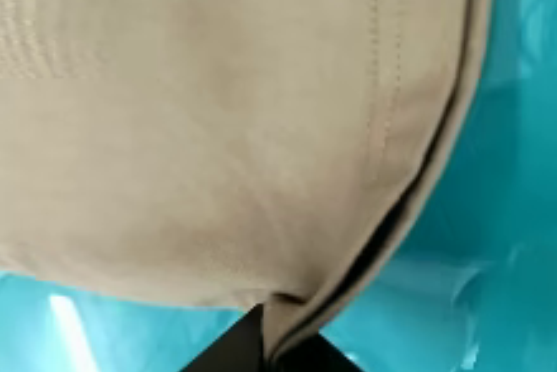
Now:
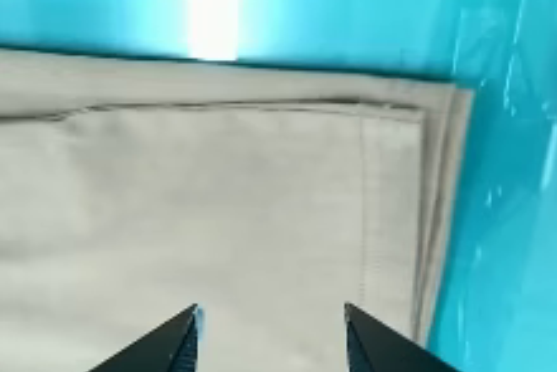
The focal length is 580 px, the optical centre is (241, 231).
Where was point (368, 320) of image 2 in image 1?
on the gripper
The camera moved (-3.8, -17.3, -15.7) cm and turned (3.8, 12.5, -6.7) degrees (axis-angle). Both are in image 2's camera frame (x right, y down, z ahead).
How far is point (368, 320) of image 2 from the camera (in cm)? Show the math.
Match in image 1: it moves with the camera, so can't triangulate
Depth by eye ≈ 14.9 cm
